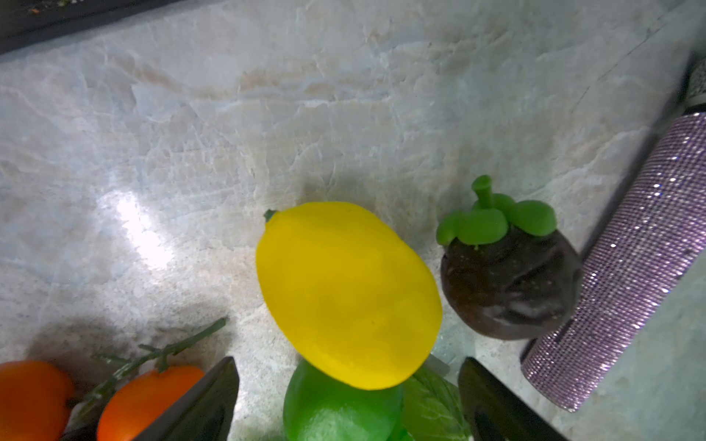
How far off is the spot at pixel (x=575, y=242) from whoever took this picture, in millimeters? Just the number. 174
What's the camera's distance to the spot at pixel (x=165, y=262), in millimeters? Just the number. 122
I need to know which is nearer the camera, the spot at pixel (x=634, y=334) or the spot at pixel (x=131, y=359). spot at pixel (x=131, y=359)
